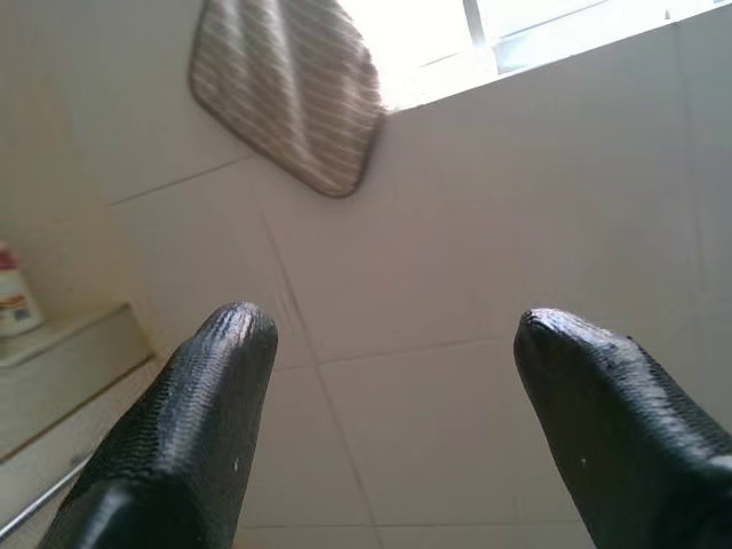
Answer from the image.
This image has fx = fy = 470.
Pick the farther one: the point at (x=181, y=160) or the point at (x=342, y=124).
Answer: the point at (x=181, y=160)
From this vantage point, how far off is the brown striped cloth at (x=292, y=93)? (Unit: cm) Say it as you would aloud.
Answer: forty-three centimetres
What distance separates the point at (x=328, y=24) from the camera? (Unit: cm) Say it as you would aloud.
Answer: forty-three centimetres
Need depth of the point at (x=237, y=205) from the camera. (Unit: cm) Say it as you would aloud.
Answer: forty-nine centimetres
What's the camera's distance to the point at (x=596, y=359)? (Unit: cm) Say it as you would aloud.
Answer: seven centimetres
